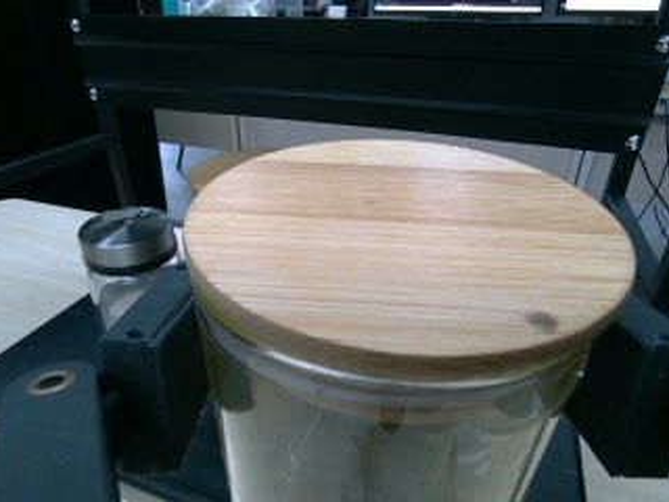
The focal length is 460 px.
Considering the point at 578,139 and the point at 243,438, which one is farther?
the point at 578,139

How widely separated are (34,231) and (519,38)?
539mm

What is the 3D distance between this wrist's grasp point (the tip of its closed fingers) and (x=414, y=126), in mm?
205

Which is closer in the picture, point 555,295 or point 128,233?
point 555,295

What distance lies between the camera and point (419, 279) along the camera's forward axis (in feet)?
0.207

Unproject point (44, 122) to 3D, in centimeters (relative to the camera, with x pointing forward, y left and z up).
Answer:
(141.5, 91.1, 40.5)

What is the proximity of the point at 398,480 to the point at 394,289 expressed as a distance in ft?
0.088

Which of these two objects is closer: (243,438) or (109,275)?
(243,438)

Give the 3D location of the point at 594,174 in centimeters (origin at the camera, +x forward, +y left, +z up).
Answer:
(139.2, -79.9, 23.4)

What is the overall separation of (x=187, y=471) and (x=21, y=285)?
0.292 meters

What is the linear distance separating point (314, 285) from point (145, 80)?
342mm

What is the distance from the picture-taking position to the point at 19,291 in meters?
0.419

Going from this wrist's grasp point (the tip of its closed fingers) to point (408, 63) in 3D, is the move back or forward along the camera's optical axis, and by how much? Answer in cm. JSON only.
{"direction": "forward", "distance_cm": 16.3}

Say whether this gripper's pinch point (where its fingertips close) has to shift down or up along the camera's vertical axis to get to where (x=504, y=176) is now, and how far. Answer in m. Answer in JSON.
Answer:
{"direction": "up", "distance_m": 0.022}

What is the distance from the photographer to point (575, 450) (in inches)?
10.37

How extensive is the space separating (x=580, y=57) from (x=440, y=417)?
25.5 centimetres

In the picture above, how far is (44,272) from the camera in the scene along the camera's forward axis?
0.449m

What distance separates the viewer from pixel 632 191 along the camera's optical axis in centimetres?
137.1

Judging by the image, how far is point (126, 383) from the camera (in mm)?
69

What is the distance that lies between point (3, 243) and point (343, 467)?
0.572 m

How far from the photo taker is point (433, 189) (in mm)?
87

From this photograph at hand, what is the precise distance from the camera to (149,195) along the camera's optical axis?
1394 mm

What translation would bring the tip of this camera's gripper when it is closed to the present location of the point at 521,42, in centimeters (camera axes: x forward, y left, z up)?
(13.7, -9.5, 12.1)

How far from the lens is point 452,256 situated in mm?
68

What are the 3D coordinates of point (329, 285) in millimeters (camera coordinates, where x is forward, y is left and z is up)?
(61, 1, -5)
